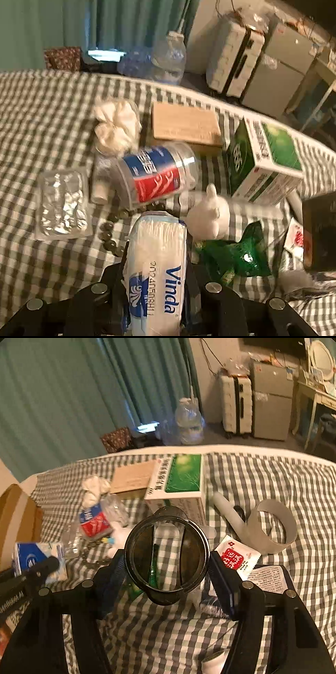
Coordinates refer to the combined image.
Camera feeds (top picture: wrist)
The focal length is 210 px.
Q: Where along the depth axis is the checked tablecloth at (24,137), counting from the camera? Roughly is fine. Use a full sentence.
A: The checked tablecloth at (24,137) appears at a camera distance of 0.27 metres.
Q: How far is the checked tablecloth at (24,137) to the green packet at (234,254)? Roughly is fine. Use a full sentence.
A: The distance from the checked tablecloth at (24,137) to the green packet at (234,254) is 0.33 metres.
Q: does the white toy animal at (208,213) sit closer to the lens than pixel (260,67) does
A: yes
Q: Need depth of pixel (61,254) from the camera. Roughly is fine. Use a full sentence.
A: The range from the camera to pixel (61,254) is 0.19 metres.
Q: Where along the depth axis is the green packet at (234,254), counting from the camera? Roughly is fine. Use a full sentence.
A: The distance from the camera to the green packet at (234,254) is 0.20 metres.
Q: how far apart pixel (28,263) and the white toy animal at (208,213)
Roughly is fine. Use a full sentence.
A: Going straight from pixel (28,263) to the white toy animal at (208,213) covers 0.20 metres.
